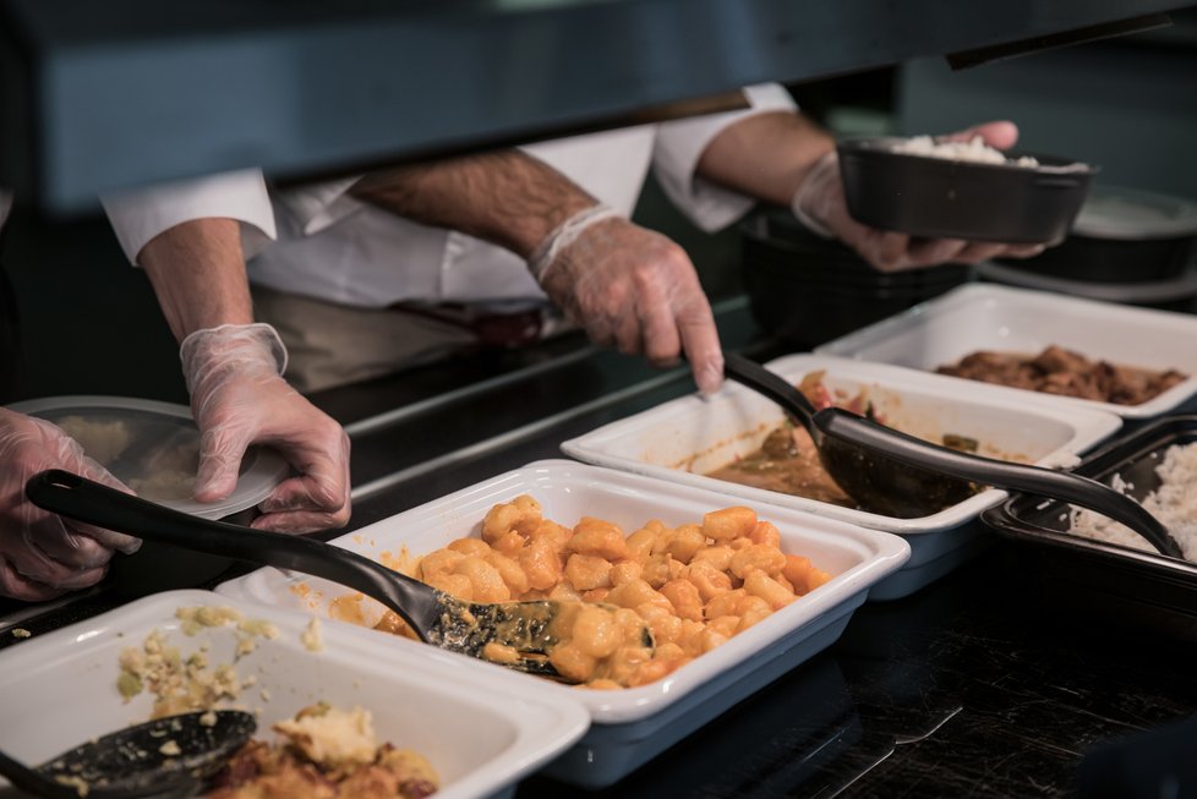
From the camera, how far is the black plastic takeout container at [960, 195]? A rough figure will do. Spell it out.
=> one thousand four hundred forty millimetres
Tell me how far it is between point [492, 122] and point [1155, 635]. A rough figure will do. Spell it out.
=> five hundred twenty-five millimetres
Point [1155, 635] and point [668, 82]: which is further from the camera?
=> point [1155, 635]
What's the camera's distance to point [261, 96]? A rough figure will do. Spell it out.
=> seven hundred ninety-one millimetres
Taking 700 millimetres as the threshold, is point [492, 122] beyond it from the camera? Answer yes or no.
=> yes
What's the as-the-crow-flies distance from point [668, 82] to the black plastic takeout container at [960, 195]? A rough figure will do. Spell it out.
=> five hundred eighty-two millimetres
